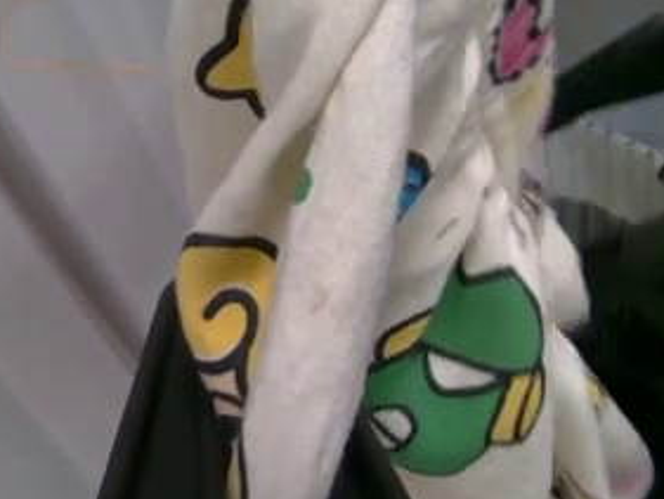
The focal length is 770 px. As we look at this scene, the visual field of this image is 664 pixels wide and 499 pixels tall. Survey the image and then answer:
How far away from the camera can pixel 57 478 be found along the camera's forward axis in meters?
1.06

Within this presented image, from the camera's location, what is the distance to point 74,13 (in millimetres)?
899

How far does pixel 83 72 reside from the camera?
929 millimetres

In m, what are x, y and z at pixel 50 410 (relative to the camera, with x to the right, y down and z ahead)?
(-0.394, 0.227, 1.024)

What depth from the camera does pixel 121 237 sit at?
1050 millimetres

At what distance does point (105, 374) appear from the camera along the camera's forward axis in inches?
43.05

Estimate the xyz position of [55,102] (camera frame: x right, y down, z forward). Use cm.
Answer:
(-33.8, -18.3, 91.5)

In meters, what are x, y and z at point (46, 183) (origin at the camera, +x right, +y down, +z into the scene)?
(-0.363, -0.087, 0.943)

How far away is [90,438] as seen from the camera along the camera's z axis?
3.587ft

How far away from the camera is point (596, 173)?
3.882 feet

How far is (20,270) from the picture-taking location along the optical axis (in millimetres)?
937

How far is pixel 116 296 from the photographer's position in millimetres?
1082
